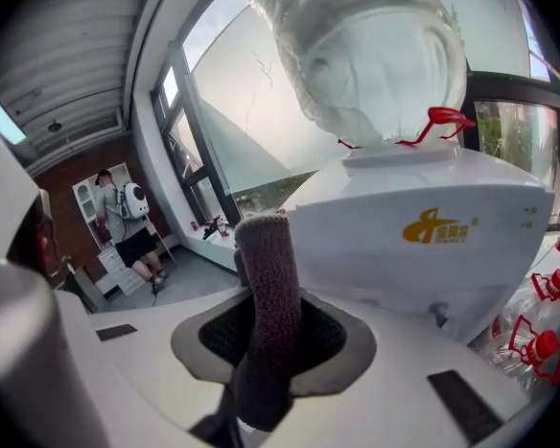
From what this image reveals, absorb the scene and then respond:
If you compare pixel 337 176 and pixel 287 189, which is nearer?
pixel 337 176

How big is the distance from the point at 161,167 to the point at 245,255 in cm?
237.8

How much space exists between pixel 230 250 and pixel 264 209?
0.463 m

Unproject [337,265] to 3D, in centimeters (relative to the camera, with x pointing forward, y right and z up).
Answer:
(15.1, 6.3, -4.5)

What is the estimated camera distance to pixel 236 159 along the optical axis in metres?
1.107

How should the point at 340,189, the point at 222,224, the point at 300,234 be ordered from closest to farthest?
the point at 340,189 < the point at 300,234 < the point at 222,224

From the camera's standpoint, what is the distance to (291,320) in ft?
0.251

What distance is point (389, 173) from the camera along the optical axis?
119mm

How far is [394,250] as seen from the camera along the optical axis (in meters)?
0.108

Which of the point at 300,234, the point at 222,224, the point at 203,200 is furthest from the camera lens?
the point at 203,200

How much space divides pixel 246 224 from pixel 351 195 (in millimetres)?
87

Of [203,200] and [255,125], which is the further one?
[203,200]

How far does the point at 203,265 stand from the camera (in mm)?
1732

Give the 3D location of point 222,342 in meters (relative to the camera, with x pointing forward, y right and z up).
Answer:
(0.065, -0.031, -0.066)

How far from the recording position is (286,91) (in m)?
0.630

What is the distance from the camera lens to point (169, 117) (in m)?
1.267

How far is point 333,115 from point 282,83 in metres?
0.812

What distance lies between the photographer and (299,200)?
0.496ft

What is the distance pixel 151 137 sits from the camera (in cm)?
140.4

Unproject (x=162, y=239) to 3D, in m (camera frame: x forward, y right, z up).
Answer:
(2.335, -2.267, -0.315)

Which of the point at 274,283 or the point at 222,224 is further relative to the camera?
the point at 222,224

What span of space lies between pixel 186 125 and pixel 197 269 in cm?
178.8

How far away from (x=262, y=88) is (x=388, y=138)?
3.085 feet
